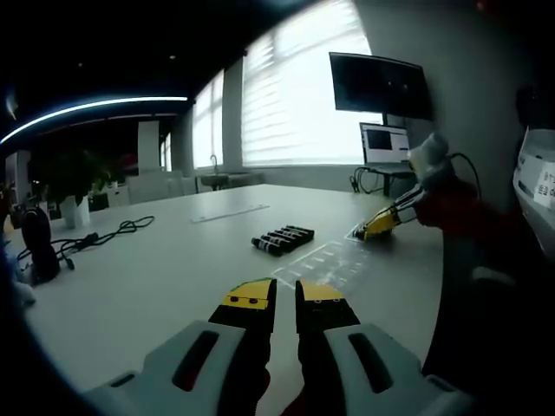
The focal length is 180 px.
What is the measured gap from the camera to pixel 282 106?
1.70 metres

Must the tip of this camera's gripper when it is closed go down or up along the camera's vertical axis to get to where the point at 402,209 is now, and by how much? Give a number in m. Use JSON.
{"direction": "up", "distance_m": 0.046}

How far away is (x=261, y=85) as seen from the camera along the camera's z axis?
6.018 ft

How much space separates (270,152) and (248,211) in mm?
1496

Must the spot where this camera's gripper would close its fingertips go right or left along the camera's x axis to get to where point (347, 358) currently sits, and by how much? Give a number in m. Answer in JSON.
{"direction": "right", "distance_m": 0.026}

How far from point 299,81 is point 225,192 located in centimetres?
128.5

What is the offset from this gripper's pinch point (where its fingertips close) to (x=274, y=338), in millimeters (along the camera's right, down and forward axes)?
(-5, 72, 14)

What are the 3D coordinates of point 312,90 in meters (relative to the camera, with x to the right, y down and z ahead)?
(0.270, -1.043, 1.404)

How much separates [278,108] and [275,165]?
62.9cm

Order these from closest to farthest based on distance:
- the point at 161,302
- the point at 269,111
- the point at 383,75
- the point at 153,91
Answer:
the point at 161,302
the point at 383,75
the point at 269,111
the point at 153,91

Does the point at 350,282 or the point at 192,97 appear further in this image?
the point at 192,97

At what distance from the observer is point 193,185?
9.335ft

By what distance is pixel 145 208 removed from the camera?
32.58 inches

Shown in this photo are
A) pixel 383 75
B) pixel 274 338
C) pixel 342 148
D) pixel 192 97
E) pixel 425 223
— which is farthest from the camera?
pixel 192 97

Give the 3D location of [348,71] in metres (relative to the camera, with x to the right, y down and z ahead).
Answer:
(0.343, -0.706, 0.725)

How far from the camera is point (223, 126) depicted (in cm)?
260.9

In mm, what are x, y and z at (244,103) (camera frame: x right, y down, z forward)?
(-511, -1365, 2132)

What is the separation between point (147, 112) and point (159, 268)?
16.452 feet

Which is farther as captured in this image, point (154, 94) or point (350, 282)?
point (154, 94)

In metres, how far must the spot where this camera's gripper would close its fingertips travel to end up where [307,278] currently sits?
0.12

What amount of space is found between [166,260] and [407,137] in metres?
1.25

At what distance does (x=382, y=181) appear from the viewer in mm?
1147

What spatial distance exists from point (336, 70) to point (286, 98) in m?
1.01

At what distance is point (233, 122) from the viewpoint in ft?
7.83

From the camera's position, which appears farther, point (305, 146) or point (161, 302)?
point (305, 146)

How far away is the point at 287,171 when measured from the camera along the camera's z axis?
186.1cm

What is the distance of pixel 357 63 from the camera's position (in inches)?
27.63
